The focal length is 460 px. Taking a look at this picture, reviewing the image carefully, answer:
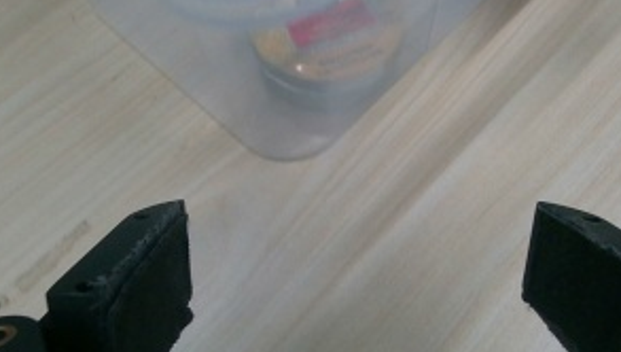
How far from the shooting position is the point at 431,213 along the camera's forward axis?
19.5 cm

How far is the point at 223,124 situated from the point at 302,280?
85 mm

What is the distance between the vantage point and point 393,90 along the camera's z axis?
22.2 centimetres

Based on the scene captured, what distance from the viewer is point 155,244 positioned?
0.266 feet

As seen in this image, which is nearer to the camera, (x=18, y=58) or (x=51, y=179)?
(x=51, y=179)

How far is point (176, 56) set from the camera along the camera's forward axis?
24.3 cm

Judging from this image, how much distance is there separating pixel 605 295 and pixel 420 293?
109 mm

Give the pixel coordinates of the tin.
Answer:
(329, 41)

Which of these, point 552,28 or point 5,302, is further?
point 552,28

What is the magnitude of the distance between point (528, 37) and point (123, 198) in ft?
0.686

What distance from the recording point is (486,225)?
19.0 centimetres

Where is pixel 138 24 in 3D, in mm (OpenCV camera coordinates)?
(-93, -82, 255)

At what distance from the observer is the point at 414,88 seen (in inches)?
8.73

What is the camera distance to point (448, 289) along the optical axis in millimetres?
181

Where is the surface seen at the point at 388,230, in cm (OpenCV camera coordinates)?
(3.3, 2.3, 19.3)

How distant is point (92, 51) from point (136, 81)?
0.115 feet

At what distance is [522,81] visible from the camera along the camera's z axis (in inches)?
8.59

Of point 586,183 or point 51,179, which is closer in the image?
point 586,183
